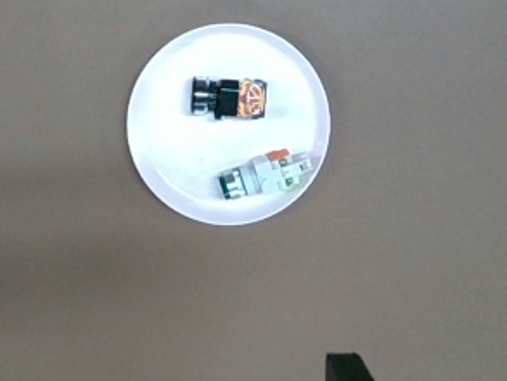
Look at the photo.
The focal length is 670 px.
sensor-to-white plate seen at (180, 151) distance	629mm
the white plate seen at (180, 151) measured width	184mm
